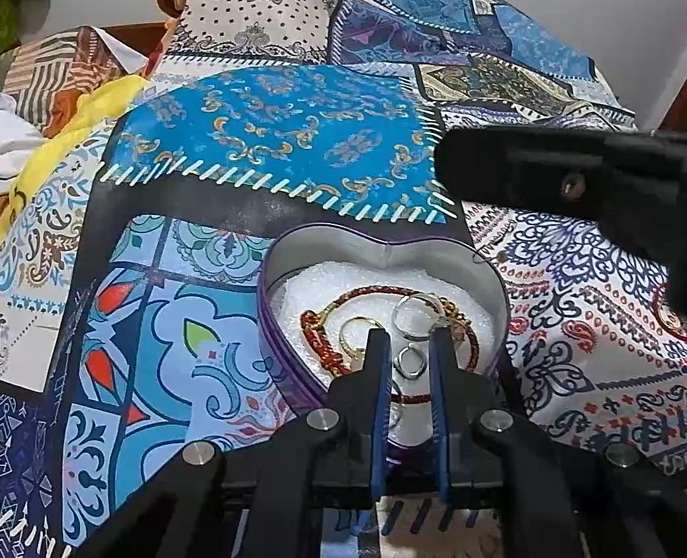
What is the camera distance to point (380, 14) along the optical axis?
54.4 cm

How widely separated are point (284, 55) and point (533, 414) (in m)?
0.491

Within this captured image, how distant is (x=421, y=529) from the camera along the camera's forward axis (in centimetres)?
12.2

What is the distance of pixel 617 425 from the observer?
11.4 centimetres

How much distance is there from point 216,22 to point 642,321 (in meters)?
0.571

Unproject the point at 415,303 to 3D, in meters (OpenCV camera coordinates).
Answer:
(0.030, 0.010, 0.167)

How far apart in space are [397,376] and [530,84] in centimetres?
48.5

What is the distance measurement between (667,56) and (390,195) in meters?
2.276

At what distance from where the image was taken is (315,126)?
0.882 ft

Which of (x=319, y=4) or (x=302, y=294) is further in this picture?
(x=319, y=4)

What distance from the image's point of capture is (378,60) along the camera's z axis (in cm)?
53.8

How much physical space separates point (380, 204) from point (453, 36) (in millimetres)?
567

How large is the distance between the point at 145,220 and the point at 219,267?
5.0cm

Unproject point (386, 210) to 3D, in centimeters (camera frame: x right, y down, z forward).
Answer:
(2.5, -4.1, 23.6)

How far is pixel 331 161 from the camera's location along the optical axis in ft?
0.841

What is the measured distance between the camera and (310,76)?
0.345 meters

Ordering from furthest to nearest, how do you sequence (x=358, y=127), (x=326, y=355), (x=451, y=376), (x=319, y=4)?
(x=319, y=4)
(x=358, y=127)
(x=326, y=355)
(x=451, y=376)

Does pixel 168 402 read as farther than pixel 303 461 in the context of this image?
Yes

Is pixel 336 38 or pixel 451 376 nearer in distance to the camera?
pixel 451 376

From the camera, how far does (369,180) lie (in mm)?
250

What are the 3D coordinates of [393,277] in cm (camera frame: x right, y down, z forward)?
(2.2, -0.1, 17.8)

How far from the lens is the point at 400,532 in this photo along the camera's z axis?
0.122m

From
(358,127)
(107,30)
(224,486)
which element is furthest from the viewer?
(107,30)
